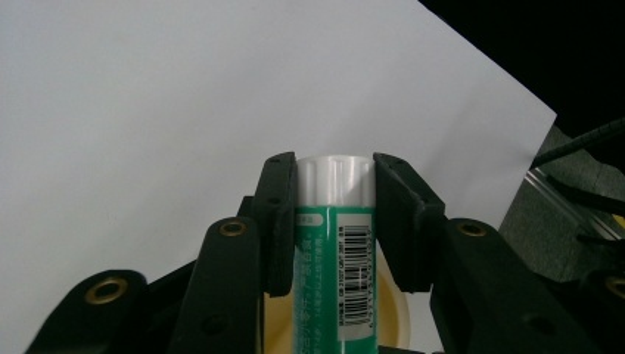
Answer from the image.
longest dimension the white cap
Measure in centimeters. Return JSON. Answer: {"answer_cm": 2.2}
